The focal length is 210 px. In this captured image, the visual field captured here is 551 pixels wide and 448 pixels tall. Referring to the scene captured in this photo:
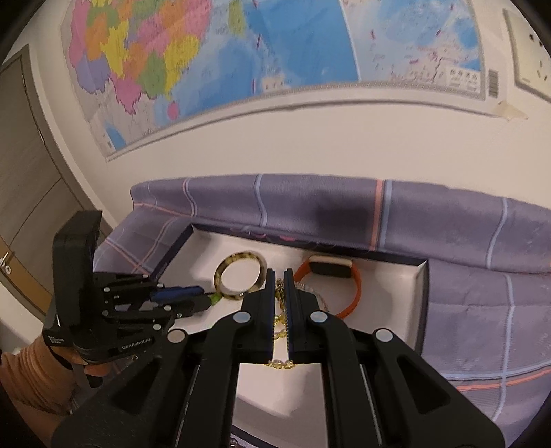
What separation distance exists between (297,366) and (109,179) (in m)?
0.941

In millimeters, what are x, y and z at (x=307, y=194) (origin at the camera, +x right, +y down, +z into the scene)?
(38, -35, 266)

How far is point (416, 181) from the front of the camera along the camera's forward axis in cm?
20.4

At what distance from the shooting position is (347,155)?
228 millimetres

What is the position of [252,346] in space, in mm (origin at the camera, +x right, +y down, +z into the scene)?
(-8, 41, 62)

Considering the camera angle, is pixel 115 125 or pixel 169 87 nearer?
pixel 169 87

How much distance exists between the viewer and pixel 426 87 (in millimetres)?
129

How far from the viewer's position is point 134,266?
0.304 meters

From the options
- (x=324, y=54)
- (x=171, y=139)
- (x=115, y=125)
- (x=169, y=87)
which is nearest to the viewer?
(x=324, y=54)

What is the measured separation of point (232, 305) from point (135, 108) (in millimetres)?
408

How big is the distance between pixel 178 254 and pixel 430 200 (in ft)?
1.083

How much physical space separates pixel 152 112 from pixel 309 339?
41.3 centimetres

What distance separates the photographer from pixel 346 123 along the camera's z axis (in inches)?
7.89

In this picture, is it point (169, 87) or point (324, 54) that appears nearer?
point (324, 54)

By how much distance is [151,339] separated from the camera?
12.1 cm

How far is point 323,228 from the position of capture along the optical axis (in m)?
0.279

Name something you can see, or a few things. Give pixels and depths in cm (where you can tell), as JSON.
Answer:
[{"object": "bangle", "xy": [238, 277]}, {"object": "box", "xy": [422, 296], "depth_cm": 14.0}, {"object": "watch band", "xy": [348, 289]}, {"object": "chain", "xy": [281, 324]}]

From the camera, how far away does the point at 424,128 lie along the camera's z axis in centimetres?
16.1
